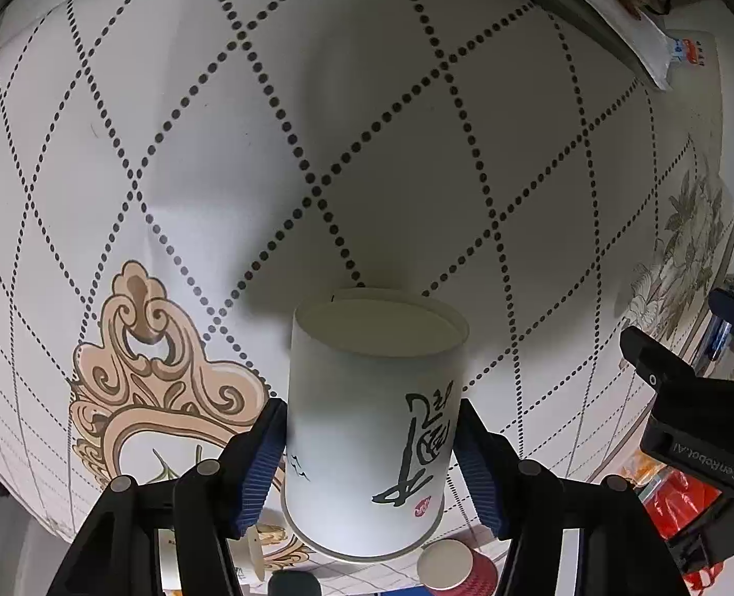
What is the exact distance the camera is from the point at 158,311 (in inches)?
4.05

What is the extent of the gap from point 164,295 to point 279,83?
0.081 metres

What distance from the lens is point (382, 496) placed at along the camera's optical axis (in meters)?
0.081

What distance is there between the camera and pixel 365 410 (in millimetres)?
76

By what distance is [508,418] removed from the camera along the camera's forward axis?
0.142 metres

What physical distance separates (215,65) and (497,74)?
83 millimetres

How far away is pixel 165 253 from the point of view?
0.306 feet

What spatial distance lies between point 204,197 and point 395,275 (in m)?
0.066

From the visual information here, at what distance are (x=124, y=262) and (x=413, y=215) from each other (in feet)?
0.339

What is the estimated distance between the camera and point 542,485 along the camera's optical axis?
0.062 meters

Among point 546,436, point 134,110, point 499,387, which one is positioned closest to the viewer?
point 134,110

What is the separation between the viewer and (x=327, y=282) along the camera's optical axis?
10.3cm

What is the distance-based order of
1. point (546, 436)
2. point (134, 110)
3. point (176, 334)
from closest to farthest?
point (134, 110) → point (176, 334) → point (546, 436)

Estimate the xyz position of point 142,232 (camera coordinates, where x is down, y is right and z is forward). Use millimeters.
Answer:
(-24, -76, 89)

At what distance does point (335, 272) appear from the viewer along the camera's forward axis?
10.2 cm

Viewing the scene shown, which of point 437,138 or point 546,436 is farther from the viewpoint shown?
point 546,436

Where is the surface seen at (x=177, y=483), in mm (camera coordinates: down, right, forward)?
(47, -49, 62)

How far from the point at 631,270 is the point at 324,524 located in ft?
0.527

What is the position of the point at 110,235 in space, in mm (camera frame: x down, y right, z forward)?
(-25, -93, 87)

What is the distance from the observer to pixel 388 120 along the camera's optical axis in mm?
81

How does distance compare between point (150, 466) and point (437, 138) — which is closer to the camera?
point (437, 138)

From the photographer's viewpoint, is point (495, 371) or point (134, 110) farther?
point (495, 371)
